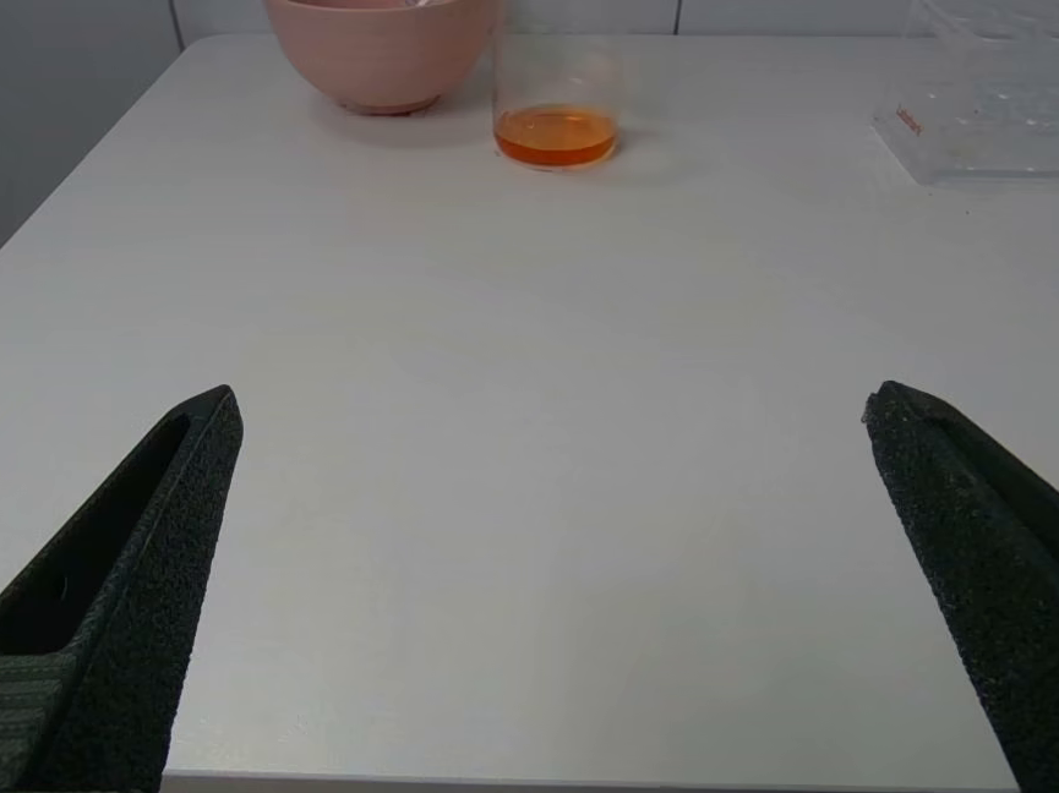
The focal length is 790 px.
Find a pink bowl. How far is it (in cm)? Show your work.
Position in the image: (386, 53)
Edge pixels: (287, 57), (479, 57)
Span in pixels = 479 - 287 = 192 px
Actual span ≈ 11.8 cm
Distance = focal length · actual span / span in pixels = 790 · 11.8 / 192 = 48.6 cm
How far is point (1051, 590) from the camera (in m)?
0.080
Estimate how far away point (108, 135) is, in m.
0.491
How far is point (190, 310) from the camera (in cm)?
36.1
